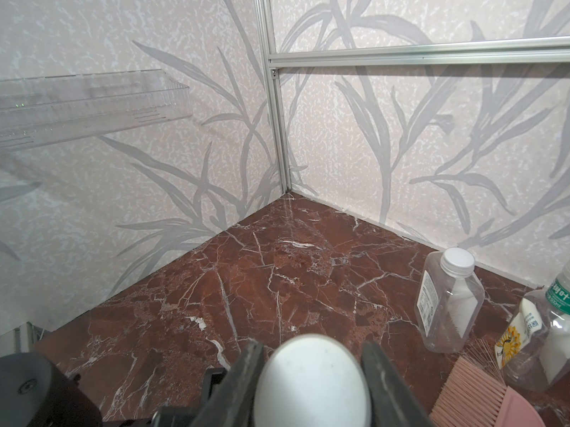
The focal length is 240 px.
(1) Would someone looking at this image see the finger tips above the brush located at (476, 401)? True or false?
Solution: true
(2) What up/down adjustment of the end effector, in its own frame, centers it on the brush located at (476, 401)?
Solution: down 27.8 centimetres
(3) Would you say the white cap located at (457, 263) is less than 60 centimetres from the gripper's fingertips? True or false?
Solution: true
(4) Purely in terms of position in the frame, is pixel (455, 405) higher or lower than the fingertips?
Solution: lower
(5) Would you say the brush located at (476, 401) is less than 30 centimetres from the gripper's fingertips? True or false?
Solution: false
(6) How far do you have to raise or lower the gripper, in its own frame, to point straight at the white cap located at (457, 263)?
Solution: down 11.4 centimetres
